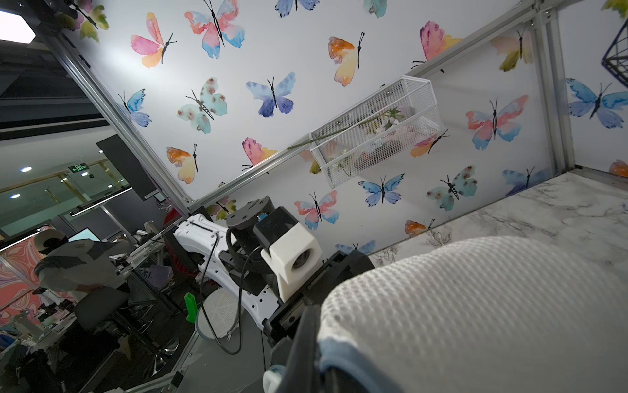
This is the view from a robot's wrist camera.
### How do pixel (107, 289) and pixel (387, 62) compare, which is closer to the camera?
pixel (387, 62)

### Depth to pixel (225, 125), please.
648 millimetres

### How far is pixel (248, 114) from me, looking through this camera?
636 millimetres

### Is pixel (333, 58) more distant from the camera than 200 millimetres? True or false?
true

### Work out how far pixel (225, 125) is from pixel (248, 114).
79 millimetres

